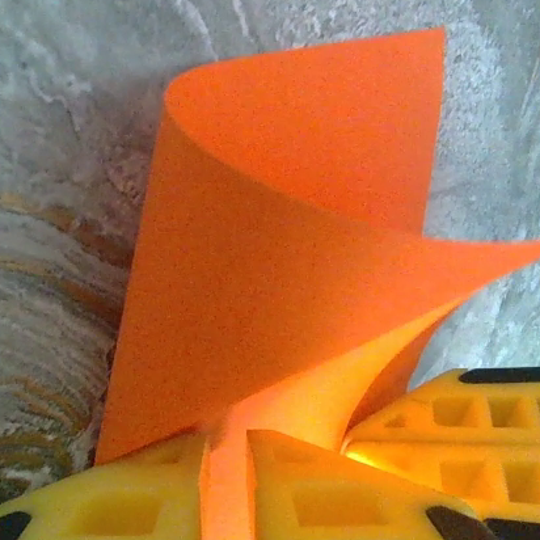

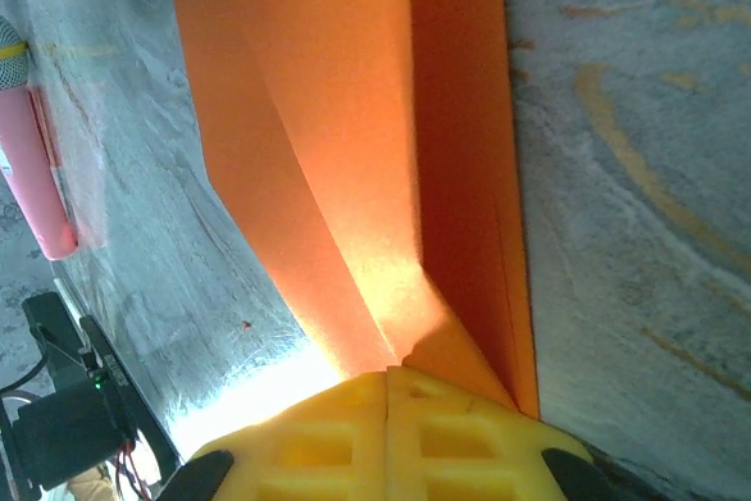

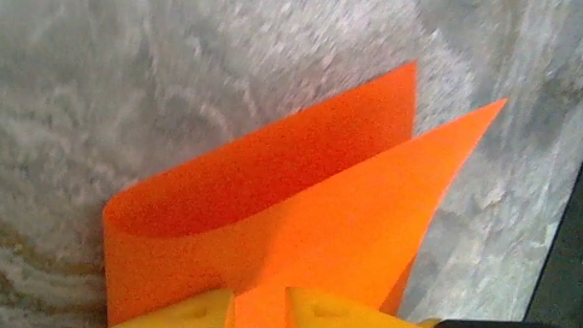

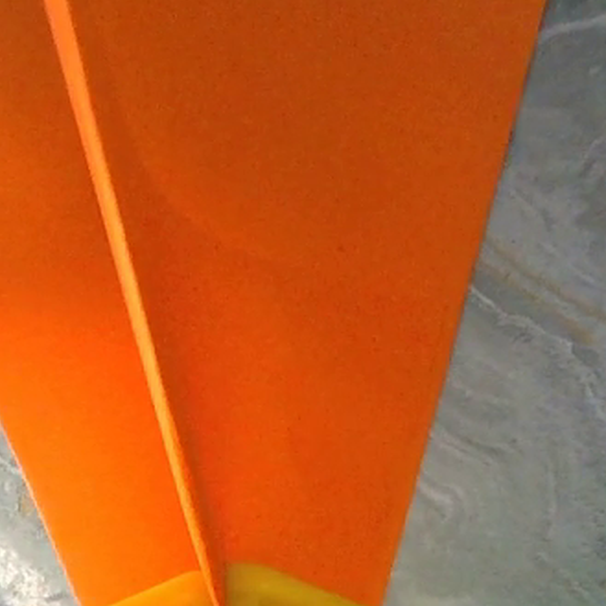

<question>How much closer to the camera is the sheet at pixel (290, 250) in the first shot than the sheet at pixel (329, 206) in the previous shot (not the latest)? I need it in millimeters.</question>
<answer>23 mm.</answer>
